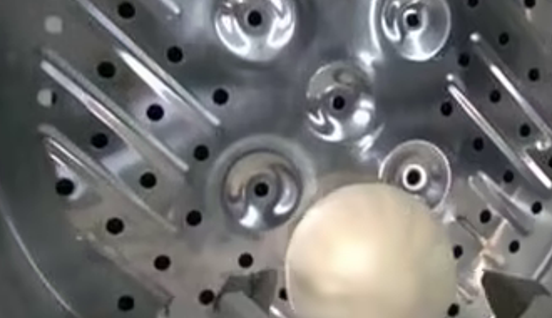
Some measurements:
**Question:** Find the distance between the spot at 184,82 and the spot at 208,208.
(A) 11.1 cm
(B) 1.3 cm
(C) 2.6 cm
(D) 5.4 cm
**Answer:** D

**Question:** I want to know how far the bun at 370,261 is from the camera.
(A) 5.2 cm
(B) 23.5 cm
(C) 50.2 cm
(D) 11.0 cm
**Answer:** B

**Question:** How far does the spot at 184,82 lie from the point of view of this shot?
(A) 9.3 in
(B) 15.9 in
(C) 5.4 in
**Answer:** A

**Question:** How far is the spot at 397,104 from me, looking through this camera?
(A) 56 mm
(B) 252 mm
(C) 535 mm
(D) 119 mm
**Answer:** B

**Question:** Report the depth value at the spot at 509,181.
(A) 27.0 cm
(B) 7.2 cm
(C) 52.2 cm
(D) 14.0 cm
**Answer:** A

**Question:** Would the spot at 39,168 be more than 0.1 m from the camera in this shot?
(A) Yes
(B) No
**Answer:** A

